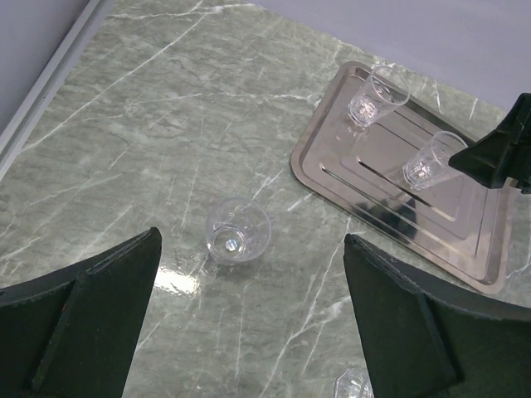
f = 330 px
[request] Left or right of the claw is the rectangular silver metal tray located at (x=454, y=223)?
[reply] Right, judging by the image.
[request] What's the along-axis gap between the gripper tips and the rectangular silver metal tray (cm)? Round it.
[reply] It's 20 centimeters.
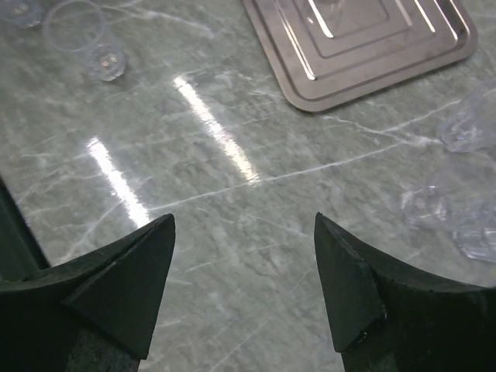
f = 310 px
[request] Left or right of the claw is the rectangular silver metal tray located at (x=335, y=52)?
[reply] Right, judging by the image.
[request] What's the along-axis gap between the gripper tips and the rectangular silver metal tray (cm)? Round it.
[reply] It's 30 centimeters.
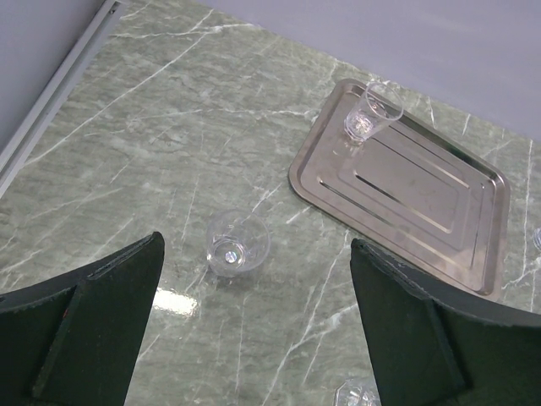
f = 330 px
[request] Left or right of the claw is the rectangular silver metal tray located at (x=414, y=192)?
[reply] Right, judging by the image.
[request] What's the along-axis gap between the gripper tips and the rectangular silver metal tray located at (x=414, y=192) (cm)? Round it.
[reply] It's 26 centimeters.
